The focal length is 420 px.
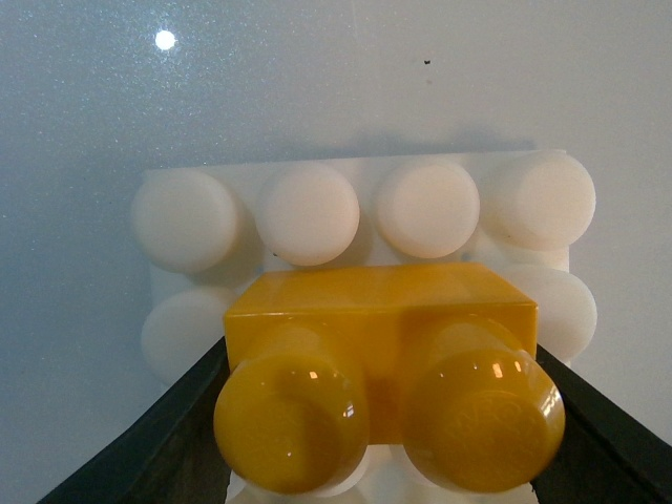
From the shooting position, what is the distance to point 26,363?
0.130m

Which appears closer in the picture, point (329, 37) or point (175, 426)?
point (175, 426)

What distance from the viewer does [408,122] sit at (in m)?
0.125

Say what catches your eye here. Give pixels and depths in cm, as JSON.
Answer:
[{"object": "worktop", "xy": [336, 85], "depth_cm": 12.3}, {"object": "yellow block", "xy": [383, 362], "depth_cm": 7.9}]

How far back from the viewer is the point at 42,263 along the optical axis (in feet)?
0.419

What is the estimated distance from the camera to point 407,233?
101 mm

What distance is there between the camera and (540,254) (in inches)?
4.51

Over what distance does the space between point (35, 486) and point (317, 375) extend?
129 mm

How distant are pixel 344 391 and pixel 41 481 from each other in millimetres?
128

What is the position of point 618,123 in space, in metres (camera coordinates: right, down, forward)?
(0.087, -0.041, 0.127)

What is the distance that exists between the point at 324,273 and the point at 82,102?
0.089 metres

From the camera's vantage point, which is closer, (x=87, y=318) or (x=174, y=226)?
(x=174, y=226)

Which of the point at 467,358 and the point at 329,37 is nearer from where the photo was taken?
the point at 467,358

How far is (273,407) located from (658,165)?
0.450 feet

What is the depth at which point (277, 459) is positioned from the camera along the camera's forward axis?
2.54 inches

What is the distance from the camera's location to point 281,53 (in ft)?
0.401

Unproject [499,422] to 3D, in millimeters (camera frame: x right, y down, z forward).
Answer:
(24, 25, 62)

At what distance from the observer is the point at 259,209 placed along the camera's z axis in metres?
0.099
